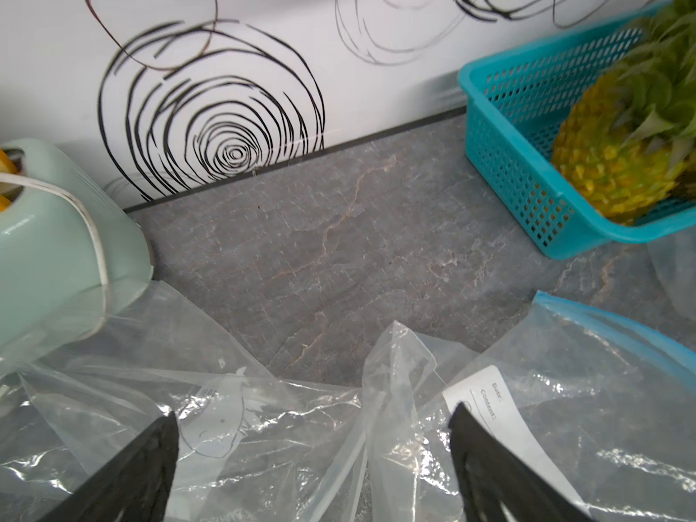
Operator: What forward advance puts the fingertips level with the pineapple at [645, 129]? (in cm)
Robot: 18.0 cm
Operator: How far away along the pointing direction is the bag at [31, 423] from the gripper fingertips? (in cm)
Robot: 9.7 cm
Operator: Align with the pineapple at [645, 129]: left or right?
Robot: right
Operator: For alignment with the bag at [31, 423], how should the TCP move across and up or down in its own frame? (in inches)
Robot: 9.1 in to the left; 5.1 in down
